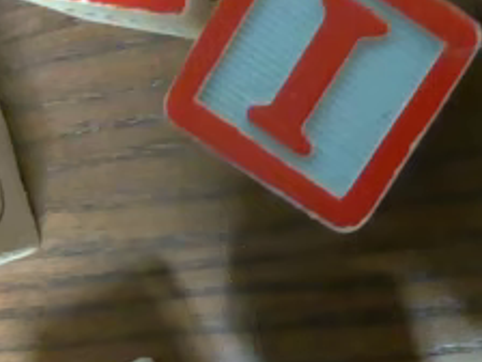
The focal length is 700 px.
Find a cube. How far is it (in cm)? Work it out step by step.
Pixel: (334, 50)
Edge pixels: (220, 8), (421, 134)
Span in pixels = sqrt((421 - 220)^2 + (134 - 8)^2) = 237 px
Physical span: about 2.9 cm
Distance from the camera = focal length * physical span / span in pixels = 700 * 2.9 / 237 = 8.6 cm
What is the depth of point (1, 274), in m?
0.131
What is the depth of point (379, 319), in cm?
12.0
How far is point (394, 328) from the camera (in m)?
0.120
